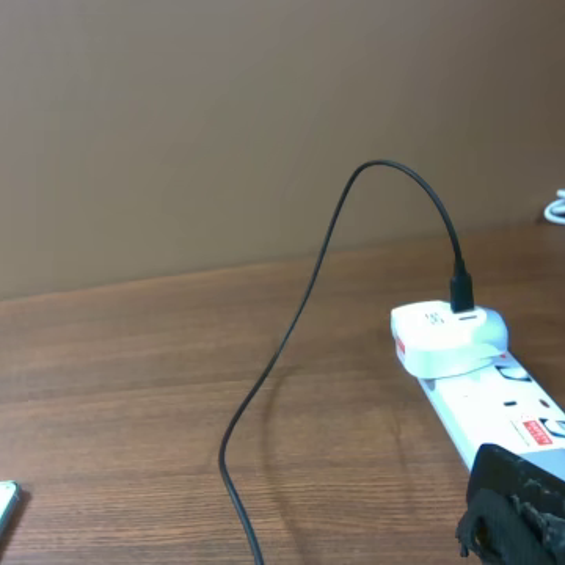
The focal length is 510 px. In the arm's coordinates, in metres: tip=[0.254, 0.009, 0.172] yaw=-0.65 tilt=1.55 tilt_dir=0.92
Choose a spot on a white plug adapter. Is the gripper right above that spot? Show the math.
White plug adapter: pixel (451, 342)
Going straight down, the gripper lands: below the picture
Error right in the picture: about 0.125 m
Error up in the picture: about 0.208 m
Picture right, in the arm's axes = (cos(yaw), sin(yaw)) = (cos(-0.65), sin(-0.65)) = (0.796, -0.605)
Picture up, in the arm's axes = (-sin(yaw), cos(yaw)) = (0.605, 0.796)
Move = error right * picture right + error up * picture up = 0.125 * (0.796, -0.605) + 0.208 * (0.605, 0.796) = (0.225, 0.090) m
Goal = tip + move = (0.254, 0.009) + (0.225, 0.090) = (0.479, 0.099) m
Distance to move = sqrt(0.225^2 + 0.090^2) = 0.242 m
Lined up (within 0.02 m)? 0.242 >= 0.02, so no
